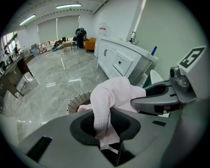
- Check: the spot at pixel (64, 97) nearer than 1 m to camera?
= yep
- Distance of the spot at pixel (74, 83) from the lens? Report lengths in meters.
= 0.89
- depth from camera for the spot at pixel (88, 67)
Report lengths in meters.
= 1.30
